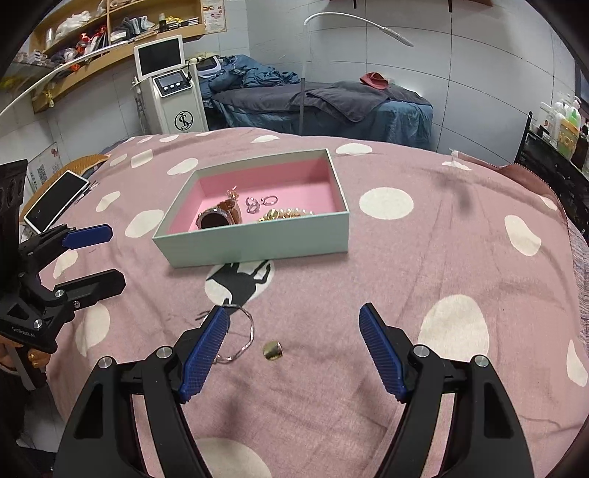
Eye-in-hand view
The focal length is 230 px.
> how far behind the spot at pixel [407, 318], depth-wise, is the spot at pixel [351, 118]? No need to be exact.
57 centimeters
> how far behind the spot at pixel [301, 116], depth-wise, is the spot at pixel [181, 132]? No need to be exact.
49 centimeters
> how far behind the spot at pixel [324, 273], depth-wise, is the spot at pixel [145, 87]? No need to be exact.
71 centimeters
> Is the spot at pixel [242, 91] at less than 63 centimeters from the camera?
Nope
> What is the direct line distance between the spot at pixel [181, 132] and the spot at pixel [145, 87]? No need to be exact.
44 centimeters
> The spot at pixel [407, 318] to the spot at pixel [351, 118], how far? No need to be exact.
79 centimeters
